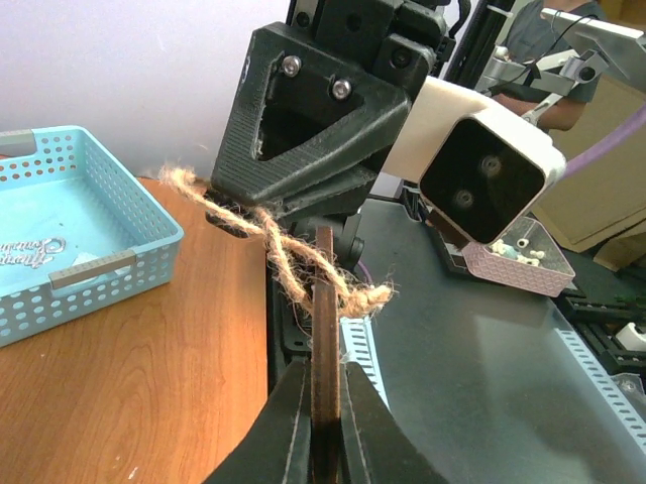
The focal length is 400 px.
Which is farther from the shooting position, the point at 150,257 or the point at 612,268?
the point at 612,268

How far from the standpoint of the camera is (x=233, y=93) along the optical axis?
67.1 centimetres

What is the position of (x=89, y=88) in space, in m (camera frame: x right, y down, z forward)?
(-0.378, -0.255, 0.641)

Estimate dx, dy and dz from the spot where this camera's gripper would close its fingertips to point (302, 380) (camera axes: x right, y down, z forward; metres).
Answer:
(-0.005, -0.006, -0.013)

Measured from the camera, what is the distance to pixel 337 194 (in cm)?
15.8

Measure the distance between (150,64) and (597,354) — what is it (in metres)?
0.846

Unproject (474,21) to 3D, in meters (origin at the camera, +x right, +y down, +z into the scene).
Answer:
(0.249, -0.356, 0.627)

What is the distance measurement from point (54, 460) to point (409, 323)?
1.395 ft

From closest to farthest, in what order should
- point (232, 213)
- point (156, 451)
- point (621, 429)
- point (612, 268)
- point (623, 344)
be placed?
1. point (232, 213)
2. point (156, 451)
3. point (621, 429)
4. point (623, 344)
5. point (612, 268)

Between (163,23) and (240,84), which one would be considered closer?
(240,84)

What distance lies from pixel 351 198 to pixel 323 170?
43mm

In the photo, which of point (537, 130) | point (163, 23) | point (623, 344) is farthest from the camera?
point (623, 344)

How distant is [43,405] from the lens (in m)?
0.355

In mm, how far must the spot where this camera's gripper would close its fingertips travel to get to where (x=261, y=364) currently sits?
373

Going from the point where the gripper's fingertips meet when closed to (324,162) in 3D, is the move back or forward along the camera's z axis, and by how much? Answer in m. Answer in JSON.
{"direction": "forward", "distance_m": 0.032}

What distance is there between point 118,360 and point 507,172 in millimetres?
409

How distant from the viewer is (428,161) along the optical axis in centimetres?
17.6

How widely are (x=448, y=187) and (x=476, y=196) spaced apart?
0.042 ft

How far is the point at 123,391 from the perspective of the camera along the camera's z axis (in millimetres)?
383

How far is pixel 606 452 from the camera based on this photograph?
1.559ft

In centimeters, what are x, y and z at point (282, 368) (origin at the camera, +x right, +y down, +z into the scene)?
(-4.3, 14.3, 44.9)

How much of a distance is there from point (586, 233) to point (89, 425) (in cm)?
302.3

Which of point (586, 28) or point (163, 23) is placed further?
point (586, 28)

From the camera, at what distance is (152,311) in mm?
466

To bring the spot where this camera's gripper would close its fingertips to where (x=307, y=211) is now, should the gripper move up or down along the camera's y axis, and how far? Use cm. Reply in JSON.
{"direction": "up", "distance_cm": 4.7}

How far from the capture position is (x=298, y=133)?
0.172m

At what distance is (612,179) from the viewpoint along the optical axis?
2.446 meters
